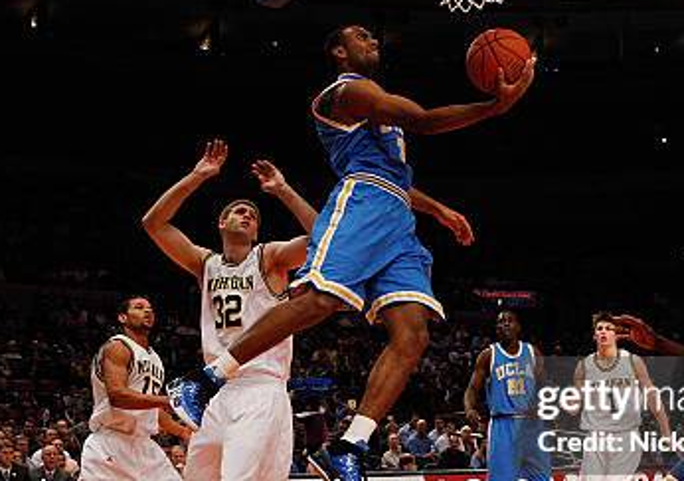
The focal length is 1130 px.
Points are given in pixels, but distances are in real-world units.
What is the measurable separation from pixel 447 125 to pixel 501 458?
18.3 feet

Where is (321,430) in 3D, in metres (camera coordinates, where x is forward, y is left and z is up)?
(15.59, 0.29, -2.62)

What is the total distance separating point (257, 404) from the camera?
5.67 metres

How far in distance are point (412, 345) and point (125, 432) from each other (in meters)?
2.82

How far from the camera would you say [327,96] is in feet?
16.9

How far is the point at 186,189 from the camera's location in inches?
248

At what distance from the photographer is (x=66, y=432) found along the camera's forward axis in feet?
46.5

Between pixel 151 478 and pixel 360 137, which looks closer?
pixel 360 137

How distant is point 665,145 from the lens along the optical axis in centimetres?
2953

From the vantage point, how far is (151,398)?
655 cm

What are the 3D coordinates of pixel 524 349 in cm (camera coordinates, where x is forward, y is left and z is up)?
(998, -163, -97)

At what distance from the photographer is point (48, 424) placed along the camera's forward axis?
57.0 ft

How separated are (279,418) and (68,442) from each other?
9077mm

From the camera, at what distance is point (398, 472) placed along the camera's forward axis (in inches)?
589

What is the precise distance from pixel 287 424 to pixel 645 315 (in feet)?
80.7

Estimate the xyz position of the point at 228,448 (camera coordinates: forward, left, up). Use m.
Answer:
(5.58, 0.56, -1.02)

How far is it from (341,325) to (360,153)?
20.8 m

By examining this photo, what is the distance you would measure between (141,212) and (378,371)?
913 inches

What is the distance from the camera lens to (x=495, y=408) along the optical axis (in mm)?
9815
